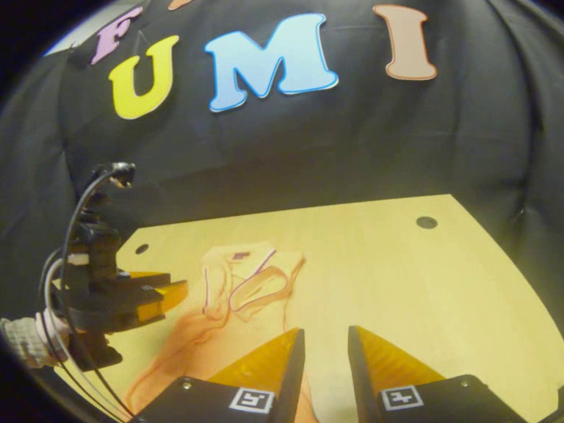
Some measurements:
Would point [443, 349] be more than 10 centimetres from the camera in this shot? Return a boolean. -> true
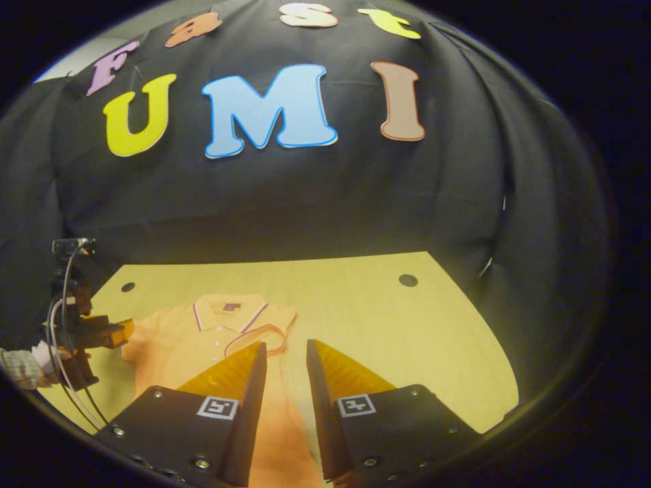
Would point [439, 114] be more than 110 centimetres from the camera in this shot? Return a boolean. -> false
